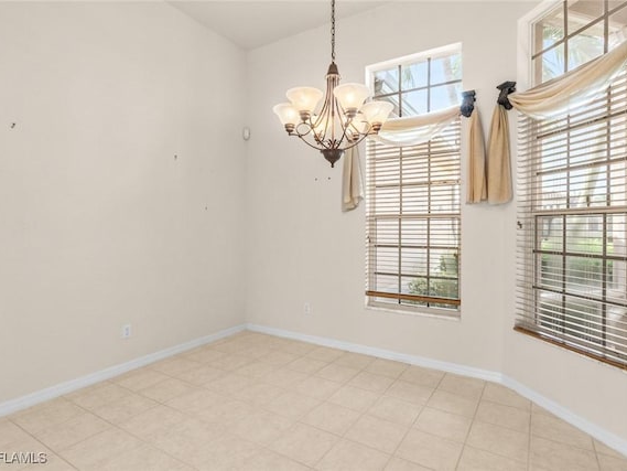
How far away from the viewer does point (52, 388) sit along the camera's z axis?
267cm

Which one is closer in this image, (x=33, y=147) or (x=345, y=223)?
(x=33, y=147)

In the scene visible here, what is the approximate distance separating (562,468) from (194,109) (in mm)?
4082

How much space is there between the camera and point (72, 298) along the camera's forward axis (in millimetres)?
2787

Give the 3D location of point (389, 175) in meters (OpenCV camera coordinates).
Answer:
(0.75, -0.58, 3.44)

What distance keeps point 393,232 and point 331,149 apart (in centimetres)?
142

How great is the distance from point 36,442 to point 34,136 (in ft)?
6.59

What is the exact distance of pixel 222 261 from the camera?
408cm

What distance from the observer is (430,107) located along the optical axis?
3.24 metres

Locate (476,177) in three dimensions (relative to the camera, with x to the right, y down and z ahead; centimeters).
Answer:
(131, -47, 280)

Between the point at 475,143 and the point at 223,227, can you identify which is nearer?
the point at 475,143

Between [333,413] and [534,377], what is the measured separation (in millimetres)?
1498

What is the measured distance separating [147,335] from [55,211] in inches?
52.7

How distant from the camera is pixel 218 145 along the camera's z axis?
4.00 meters

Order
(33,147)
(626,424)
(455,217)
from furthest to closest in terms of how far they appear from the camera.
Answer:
(455,217), (33,147), (626,424)

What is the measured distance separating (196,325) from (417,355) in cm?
228

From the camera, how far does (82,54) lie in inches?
111

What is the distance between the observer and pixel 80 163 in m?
2.82

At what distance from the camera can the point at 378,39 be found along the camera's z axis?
340cm

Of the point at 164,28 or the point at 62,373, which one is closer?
the point at 62,373

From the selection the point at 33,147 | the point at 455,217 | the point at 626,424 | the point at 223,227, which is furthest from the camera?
the point at 223,227

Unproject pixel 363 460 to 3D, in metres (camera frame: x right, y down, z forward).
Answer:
(0.27, 1.23, 1.92)

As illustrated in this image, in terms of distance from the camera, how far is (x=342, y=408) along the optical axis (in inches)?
97.6
